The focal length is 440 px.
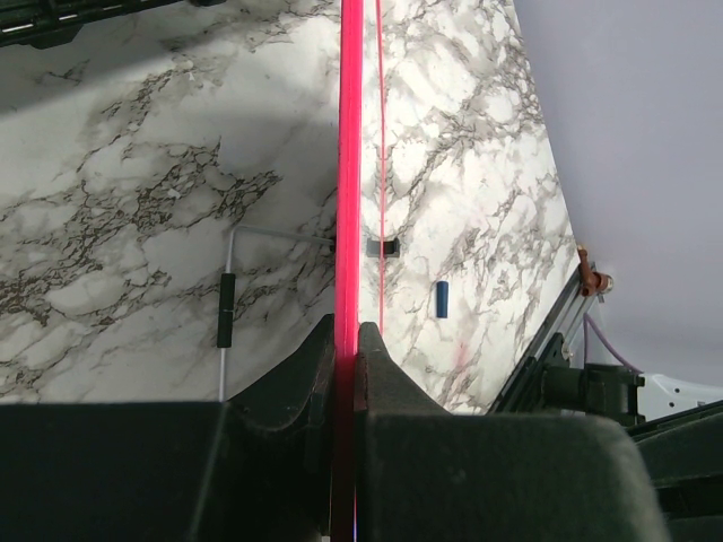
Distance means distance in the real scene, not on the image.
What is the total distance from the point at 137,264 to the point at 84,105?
0.328 feet

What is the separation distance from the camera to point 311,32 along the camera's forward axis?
1.285 ft

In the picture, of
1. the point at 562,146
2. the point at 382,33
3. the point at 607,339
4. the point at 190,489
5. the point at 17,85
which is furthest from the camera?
the point at 607,339

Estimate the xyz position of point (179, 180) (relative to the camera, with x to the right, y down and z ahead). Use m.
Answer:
(-0.128, -0.066, 0.303)

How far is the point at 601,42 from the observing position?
2.172ft

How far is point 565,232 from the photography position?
78.7cm

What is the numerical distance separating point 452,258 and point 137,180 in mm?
356

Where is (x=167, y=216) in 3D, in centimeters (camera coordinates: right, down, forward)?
(-13.2, -4.0, 29.6)

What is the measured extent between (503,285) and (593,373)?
0.177 m

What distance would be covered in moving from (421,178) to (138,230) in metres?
0.310

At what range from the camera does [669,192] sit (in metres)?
0.716

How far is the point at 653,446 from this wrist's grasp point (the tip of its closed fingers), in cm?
14.6

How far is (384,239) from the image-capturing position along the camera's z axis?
0.447 meters

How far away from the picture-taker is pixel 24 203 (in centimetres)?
24.1

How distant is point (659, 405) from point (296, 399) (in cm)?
61.0

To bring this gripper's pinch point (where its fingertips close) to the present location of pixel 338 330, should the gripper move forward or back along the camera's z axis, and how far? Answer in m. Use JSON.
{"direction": "back", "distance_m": 0.038}

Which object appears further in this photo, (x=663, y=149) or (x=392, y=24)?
(x=663, y=149)

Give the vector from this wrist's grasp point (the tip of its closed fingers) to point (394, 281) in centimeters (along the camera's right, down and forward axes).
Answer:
(3.7, -1.3, 30.6)

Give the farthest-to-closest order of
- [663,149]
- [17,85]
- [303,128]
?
1. [663,149]
2. [303,128]
3. [17,85]

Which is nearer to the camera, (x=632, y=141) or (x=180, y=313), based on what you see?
(x=180, y=313)

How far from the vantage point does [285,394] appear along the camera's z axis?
3.27 inches

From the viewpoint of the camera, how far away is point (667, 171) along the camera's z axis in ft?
2.304

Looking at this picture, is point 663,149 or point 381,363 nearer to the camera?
point 381,363

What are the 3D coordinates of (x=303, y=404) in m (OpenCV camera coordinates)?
(-0.011, 0.023, 0.078)

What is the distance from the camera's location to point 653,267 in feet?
2.600

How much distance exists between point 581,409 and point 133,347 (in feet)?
1.940

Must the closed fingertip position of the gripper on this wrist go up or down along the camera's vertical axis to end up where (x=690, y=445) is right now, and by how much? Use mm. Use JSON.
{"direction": "down", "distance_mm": 50}
